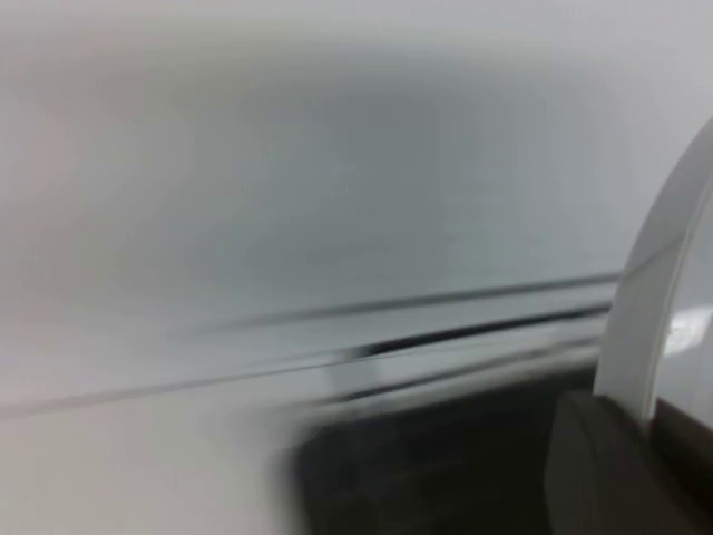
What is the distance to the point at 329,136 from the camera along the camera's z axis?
1.569ft

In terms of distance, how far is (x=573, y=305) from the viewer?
0.542 m

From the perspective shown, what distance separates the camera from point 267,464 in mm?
433

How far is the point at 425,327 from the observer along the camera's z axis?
498 mm

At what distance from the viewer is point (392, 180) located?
0.493 metres

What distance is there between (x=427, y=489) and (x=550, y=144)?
285 millimetres

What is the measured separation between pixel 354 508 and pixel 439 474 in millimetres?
68

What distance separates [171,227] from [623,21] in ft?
1.354

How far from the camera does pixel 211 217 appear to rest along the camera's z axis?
0.447 meters

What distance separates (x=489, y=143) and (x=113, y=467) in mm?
350

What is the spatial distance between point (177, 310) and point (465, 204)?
0.740ft

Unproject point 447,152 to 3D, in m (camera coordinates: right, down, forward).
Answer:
(0.071, -0.098, 0.510)

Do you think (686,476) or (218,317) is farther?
(218,317)

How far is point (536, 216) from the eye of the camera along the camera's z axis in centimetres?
53.3

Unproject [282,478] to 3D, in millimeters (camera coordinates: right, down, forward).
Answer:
(-45, 125, 430)

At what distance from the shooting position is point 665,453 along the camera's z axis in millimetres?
96

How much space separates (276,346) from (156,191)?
0.128 metres

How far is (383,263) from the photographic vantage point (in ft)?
1.601

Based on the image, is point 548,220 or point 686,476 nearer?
point 686,476

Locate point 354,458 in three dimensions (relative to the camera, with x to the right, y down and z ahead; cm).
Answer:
(0.1, 11.7, 44.9)
